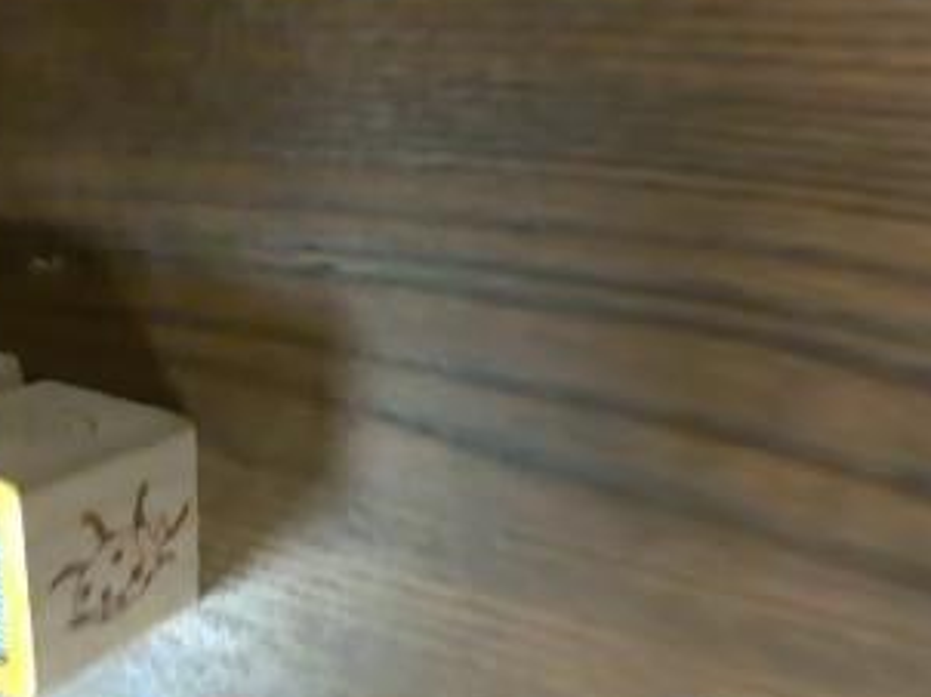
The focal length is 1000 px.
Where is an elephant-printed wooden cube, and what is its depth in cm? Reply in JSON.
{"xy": [23, 488], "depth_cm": 11.6}
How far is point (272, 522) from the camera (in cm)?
14.1
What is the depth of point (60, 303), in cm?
14.7
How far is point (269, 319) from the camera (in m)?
0.133
